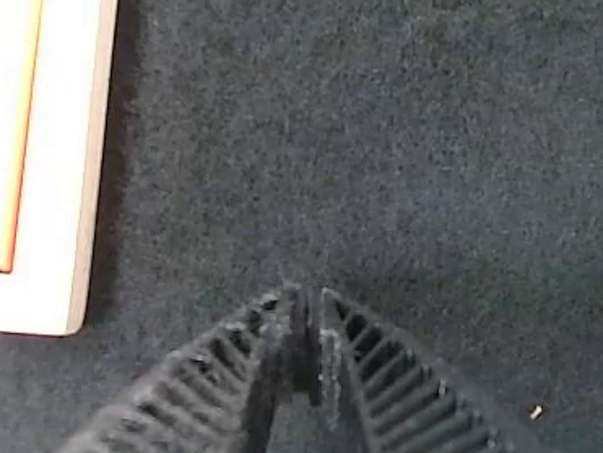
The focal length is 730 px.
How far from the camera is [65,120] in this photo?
0.170 meters

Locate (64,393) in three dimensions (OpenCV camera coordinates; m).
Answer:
(-0.053, 0.038, 0.174)

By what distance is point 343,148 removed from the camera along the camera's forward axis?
0.164 metres

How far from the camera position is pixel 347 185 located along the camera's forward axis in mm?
164

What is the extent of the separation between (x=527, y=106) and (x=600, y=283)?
4.2 centimetres

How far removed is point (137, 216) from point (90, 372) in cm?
3.7

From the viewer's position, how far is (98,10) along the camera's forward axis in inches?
6.69

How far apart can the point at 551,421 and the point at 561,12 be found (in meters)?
0.090

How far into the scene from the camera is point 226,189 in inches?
6.63

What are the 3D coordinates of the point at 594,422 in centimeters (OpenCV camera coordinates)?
(6.3, 4.2, 15.3)

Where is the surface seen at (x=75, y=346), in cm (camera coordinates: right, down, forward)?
(-5.1, 2.7, 17.4)

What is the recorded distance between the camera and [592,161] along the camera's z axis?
0.155m

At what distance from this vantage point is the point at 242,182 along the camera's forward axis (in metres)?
0.168

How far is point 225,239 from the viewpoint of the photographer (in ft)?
0.552

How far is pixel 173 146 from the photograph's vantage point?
170mm

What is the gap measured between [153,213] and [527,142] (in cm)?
8.6

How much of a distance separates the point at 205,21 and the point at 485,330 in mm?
94

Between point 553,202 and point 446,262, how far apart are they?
27mm
